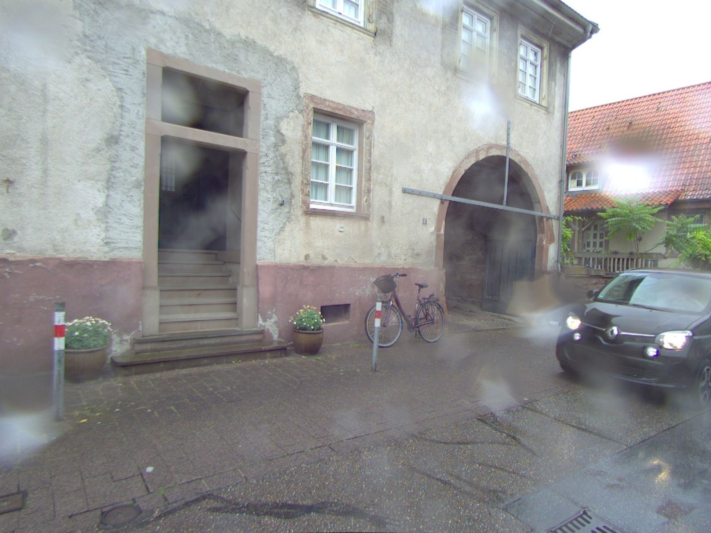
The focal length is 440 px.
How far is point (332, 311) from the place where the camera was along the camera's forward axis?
7.30m

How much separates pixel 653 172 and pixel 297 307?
1908 centimetres

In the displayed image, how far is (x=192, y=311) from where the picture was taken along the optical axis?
239 inches

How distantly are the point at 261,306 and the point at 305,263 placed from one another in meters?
0.93

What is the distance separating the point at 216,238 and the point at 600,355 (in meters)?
6.18

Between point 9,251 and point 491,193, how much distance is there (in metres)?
10.6

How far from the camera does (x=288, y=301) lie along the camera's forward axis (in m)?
6.45

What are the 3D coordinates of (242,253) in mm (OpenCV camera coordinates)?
(-1589, -179, 6141)

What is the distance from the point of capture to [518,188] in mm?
11573

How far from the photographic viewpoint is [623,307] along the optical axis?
5.51 meters

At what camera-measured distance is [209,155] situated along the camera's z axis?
7.62 meters

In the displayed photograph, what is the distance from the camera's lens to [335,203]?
7.21m

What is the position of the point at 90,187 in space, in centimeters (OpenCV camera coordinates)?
(-301, -86, 496)

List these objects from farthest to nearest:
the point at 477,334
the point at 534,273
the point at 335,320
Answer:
the point at 534,273 > the point at 477,334 > the point at 335,320

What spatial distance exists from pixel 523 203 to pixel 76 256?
32.9ft

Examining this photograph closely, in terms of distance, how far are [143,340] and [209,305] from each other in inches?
47.1

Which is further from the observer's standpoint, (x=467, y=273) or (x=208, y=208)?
(x=467, y=273)

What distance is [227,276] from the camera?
7048mm

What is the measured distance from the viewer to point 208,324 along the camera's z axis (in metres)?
6.05

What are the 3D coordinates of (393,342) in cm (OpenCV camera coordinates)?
(63, 123, 732)

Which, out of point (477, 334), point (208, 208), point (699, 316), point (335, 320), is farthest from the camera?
point (477, 334)

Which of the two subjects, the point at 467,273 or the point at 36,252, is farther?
the point at 467,273

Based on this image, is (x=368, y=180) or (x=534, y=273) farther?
(x=534, y=273)
